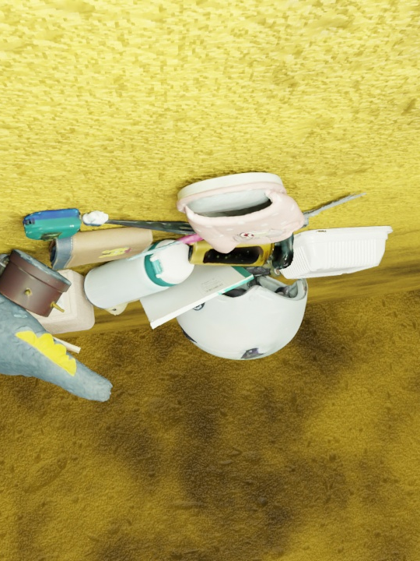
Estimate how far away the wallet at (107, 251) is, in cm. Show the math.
Edges: (50, 254), (152, 237)
Physical span across the line of sight ≈ 12.4 cm
Span in pixels = √((152 − 50)² + (254 − 237)²) = 103 px
Focal length ≈ 710 px
Depth = focal length × physical span / span in pixels = 710 × 12.4 / 103 = 85.5 cm
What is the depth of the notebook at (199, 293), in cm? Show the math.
Edges: (146, 315), (243, 267)
Physical span across the line of sight ≈ 15.6 cm
Span in pixels = √((243 − 146)² + (315 − 267)²) = 108 px
Depth = focal length × physical span / span in pixels = 710 × 15.6 / 108 = 102.6 cm
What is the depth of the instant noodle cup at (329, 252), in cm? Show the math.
Edges: (279, 270), (380, 261)
Physical span across the line of sight ≈ 15.9 cm
Span in pixels = √((380 − 279)² + (270 − 261)²) = 101 px
Depth = focal length × physical span / span in pixels = 710 × 15.9 / 101 = 111.8 cm
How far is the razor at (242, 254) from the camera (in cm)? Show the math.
Edges: (190, 258), (293, 253)
Physical span across the line of sight ≈ 13.9 cm
Span in pixels = √((293 − 190)² + (258 − 253)²) = 103 px
Depth = focal length × physical span / span in pixels = 710 × 13.9 / 103 = 95.8 cm
